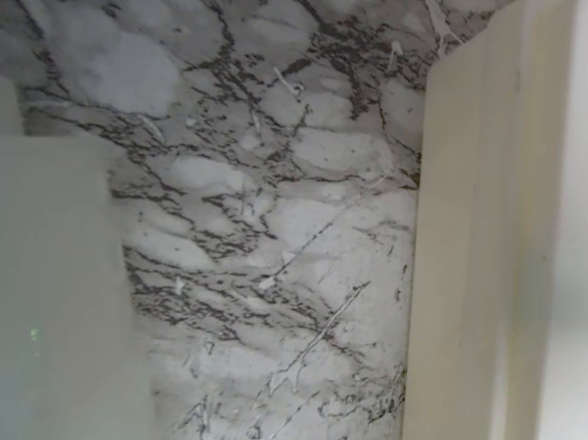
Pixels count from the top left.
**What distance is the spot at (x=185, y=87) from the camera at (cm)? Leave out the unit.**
18

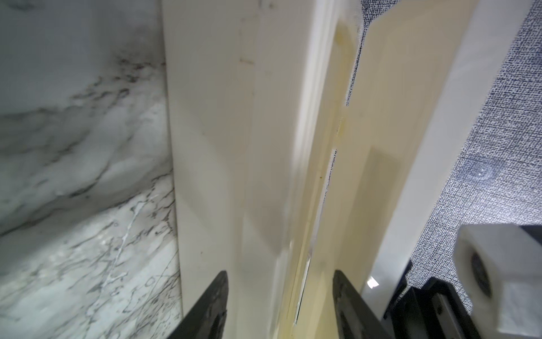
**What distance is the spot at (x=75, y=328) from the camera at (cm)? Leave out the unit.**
8

